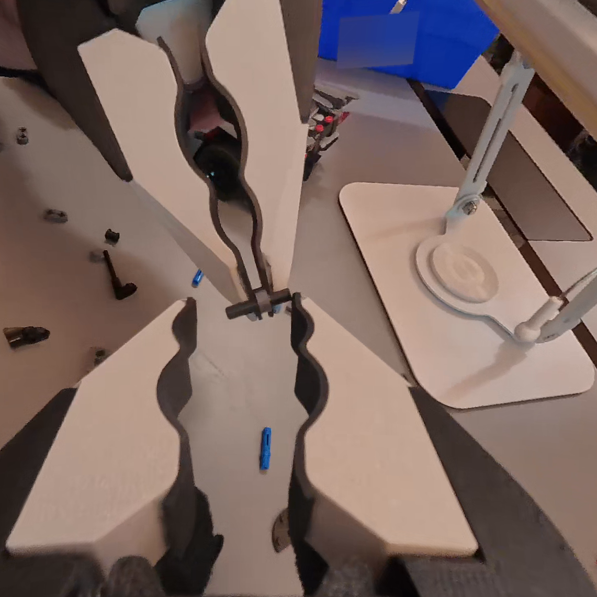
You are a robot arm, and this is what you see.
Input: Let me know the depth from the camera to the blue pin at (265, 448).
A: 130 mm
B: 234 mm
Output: B
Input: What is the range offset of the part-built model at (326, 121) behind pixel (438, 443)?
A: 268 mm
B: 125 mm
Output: A
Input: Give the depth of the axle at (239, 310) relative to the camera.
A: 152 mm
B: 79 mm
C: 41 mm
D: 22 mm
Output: A
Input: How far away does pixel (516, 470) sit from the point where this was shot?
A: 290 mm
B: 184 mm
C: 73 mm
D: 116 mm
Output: A
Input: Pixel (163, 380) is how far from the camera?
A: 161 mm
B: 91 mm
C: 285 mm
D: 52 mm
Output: B
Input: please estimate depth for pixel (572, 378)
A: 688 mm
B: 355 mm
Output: B
